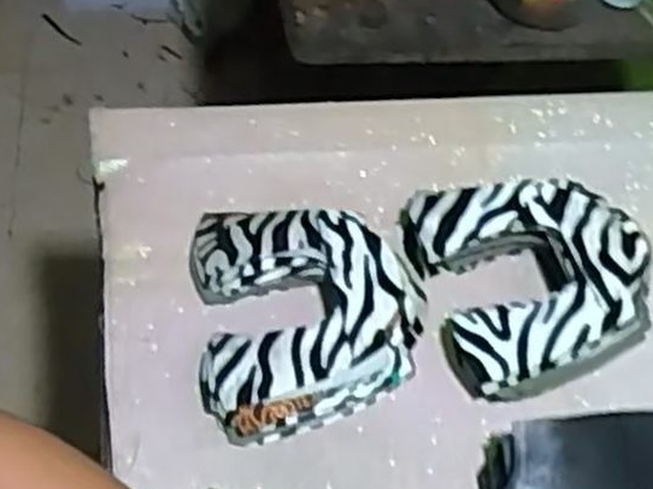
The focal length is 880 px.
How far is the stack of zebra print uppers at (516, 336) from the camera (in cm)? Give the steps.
Opposite edges: (403, 256), (651, 256)
True size ≈ 18.4 cm
Size in the image = 651 - 403 = 248 px
Depth = focal length · true size / size in the image = 880 · 18.4 / 248 = 65.3 cm
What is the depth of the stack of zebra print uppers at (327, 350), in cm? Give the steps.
Opposite edges: (198, 294), (425, 295)
True size ≈ 16.4 cm
Size in the image = √((425 - 198)² + (295 - 294)²) = 227 px
Depth = focal length · true size / size in the image = 880 · 16.4 / 227 = 63.6 cm
